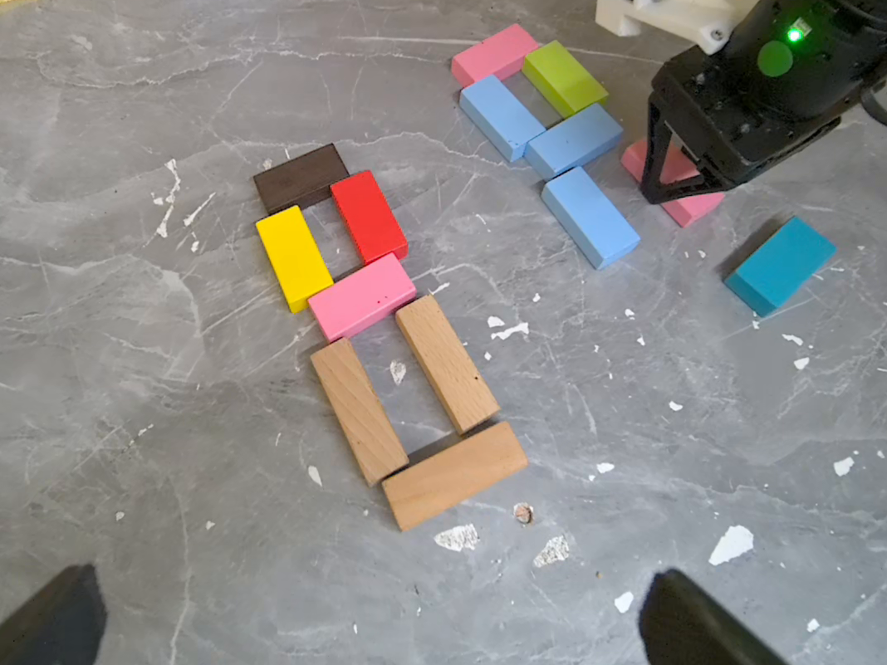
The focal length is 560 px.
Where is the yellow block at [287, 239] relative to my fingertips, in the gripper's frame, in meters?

left by 0.046, down by 0.048, forward by 0.262

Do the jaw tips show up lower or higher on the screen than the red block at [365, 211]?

lower

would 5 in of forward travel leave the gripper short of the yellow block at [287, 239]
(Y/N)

Y

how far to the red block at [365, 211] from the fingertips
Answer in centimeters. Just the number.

27.7

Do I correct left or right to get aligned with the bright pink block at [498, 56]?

right

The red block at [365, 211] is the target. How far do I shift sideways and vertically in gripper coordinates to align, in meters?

right by 0.003, down by 0.035

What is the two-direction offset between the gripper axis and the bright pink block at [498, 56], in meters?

right by 0.100, up by 0.042

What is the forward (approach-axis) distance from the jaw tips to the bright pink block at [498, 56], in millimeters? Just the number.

372

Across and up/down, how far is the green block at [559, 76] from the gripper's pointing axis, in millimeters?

right by 139, up by 31

